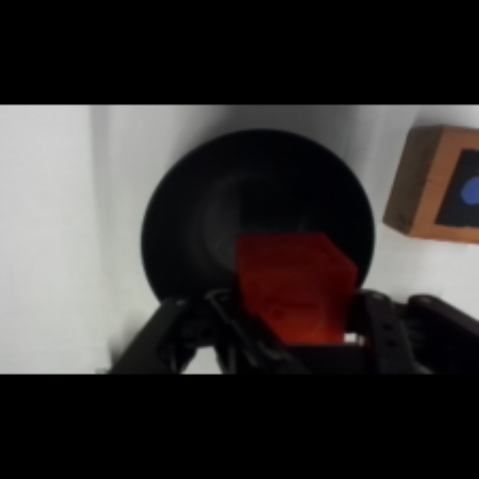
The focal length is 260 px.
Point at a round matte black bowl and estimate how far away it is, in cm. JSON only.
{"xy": [253, 182], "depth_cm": 23.3}
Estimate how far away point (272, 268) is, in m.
0.117
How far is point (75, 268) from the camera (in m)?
0.260
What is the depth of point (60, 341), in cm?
28.7
